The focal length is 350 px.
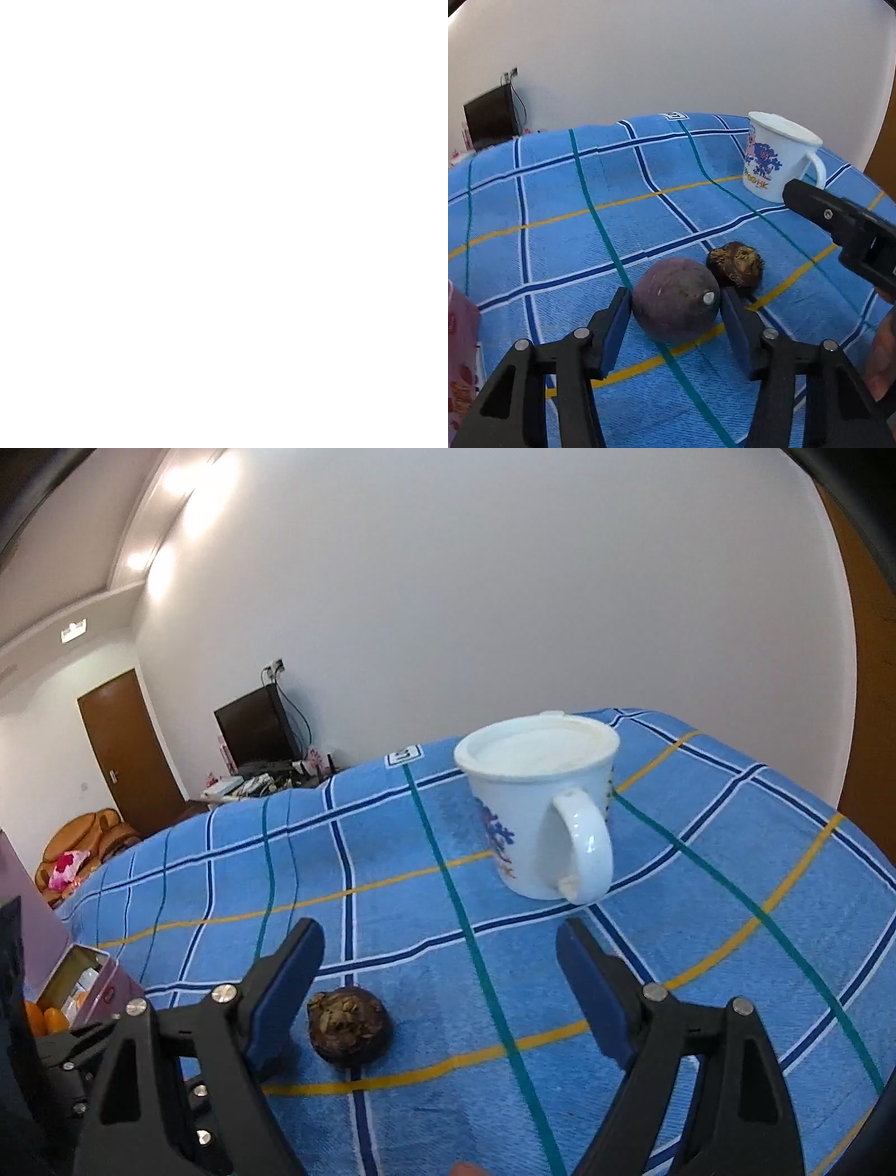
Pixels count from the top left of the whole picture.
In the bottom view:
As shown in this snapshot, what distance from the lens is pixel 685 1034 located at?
5.2 cm

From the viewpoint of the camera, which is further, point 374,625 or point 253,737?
point 253,737

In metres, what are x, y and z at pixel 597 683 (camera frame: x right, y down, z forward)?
(0.504, -0.465, 0.925)

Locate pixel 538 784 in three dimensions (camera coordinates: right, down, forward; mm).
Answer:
(49, -23, 161)

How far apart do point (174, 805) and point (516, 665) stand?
4.334m

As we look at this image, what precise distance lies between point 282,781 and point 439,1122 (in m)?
1.780

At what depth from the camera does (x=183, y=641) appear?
6.181 ft

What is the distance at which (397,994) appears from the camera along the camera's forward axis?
172mm

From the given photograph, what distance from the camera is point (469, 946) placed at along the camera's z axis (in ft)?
0.616

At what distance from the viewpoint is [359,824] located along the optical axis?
0.967 feet

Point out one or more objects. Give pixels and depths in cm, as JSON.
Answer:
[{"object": "white mug", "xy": [544, 813], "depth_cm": 16.9}]

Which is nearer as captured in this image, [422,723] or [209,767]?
[422,723]

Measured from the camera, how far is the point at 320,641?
4.402ft

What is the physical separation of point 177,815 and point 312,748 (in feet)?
10.346

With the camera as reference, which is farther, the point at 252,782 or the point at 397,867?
the point at 252,782

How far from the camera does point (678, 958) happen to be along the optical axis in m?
0.141

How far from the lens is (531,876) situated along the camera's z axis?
0.203 meters

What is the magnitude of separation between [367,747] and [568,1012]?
1547mm
